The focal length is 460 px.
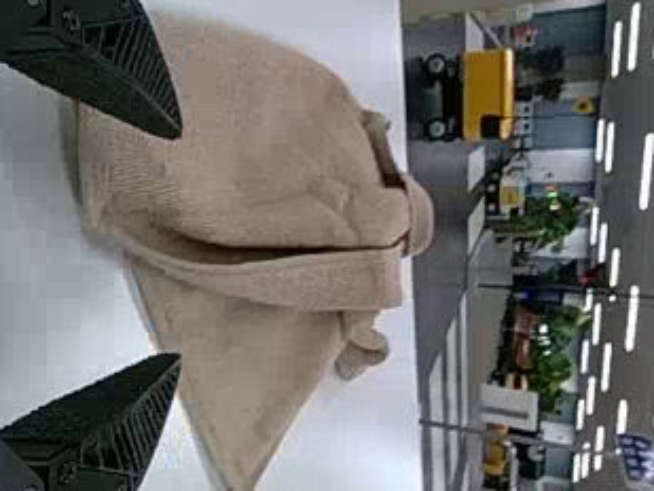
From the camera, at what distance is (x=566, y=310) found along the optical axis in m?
11.523

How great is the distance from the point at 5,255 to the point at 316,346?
0.728 feet

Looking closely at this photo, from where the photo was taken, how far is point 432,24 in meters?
4.271

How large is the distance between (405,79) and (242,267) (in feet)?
11.587

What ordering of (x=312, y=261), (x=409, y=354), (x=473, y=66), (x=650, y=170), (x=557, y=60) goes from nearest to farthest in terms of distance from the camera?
(x=312, y=261)
(x=409, y=354)
(x=473, y=66)
(x=650, y=170)
(x=557, y=60)

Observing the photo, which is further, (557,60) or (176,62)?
(557,60)

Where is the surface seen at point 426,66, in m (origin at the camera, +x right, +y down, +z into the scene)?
(0.885, -1.587, 4.003)

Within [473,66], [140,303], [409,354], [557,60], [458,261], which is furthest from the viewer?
[557,60]

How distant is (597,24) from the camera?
1105.9 centimetres

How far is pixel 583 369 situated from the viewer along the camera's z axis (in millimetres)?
10591

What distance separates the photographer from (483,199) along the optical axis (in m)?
8.100

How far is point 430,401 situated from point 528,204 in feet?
19.596

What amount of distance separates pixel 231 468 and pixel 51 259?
17.5 centimetres

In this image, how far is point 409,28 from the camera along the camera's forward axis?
353.4 centimetres

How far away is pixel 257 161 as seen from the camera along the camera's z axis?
0.283 m

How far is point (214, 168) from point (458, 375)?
6.158 metres

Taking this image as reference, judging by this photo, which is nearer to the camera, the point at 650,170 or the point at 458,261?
the point at 458,261

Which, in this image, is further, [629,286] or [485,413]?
[629,286]

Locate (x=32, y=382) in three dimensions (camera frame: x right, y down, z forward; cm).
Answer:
(-11.7, 5.5, 19.1)

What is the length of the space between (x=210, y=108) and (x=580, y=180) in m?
13.610

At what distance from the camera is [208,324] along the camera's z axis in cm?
27.3

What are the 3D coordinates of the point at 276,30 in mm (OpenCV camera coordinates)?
(-35, -151, 324)

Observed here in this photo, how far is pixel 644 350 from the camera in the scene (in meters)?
6.910
